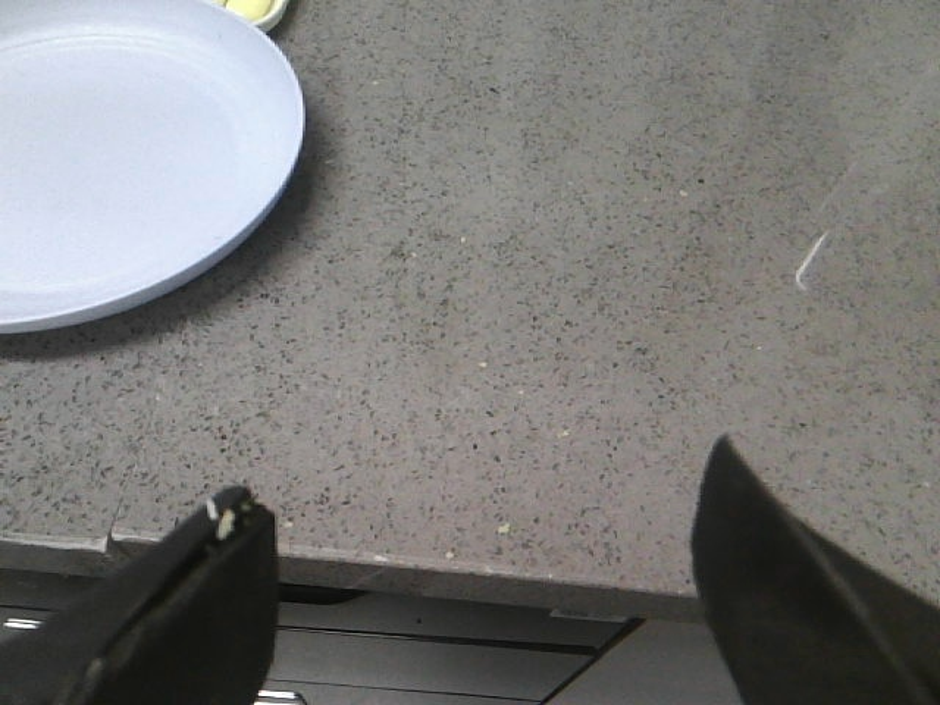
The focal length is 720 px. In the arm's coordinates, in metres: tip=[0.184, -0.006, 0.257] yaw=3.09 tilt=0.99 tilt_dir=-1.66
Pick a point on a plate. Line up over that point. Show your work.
Plate: pixel (152, 113)
Going straight down, the gripper lands at: (456, 702)
Gap right in the image ≈ -0.159 m
Gap up in the image ≈ 0.274 m
Image right, in the arm's axes = (cos(yaw), sin(yaw)) = (cos(3.09), sin(3.09)) = (-0.999, 0.052)
Image up, in the arm's axes = (-sin(yaw), cos(yaw)) = (-0.052, -0.999)
Move = gap right × image right + gap up × image up = -0.159 × (-0.999, 0.052) + 0.274 × (-0.052, -0.999) = (0.145, -0.282) m
New position = tip + move = (0.184, -0.006) + (0.145, -0.282) = (0.329, -0.288) m
Length of the move = √(0.145² + (-0.282)²) = 0.317 m
Lined up before moving (within 0.02 m)? 0.317 ≥ 0.02, so no
